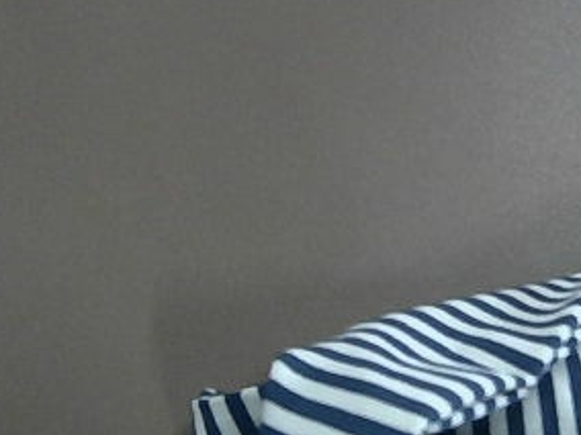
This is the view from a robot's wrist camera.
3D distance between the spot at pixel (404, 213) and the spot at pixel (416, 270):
14 millimetres
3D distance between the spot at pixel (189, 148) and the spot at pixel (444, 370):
82 millimetres
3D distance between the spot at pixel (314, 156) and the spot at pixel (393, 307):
40 millimetres
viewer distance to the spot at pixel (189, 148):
219 millimetres
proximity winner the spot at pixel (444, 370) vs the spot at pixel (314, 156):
the spot at pixel (444, 370)
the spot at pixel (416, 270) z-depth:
207 millimetres
